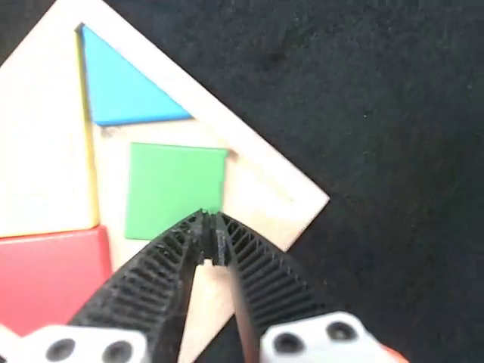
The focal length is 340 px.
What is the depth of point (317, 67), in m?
0.132
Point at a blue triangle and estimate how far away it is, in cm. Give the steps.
Location: (123, 97)
Edges: (93, 121), (137, 70)
Size in the image = sqrt((137 - 93)^2 + (121 - 70)^2) = 67 px
True size: about 2.4 cm
Depth = focal length * true size / size in the image = 340 * 2.4 / 67 = 12.2 cm
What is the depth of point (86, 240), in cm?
12.6
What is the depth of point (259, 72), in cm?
13.1
